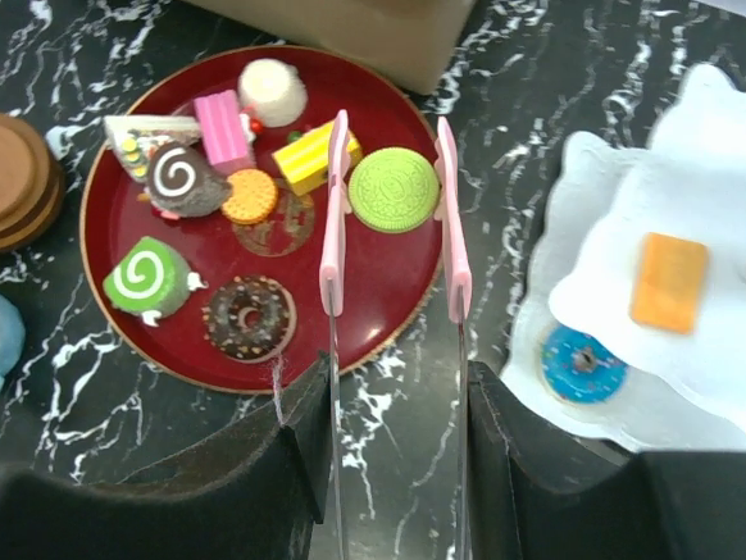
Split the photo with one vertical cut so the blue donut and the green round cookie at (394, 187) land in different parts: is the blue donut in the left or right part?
right
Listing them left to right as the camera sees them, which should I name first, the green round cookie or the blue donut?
the green round cookie
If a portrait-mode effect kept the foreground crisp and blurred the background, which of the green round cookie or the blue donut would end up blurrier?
the blue donut
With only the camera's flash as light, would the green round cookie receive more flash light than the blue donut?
yes
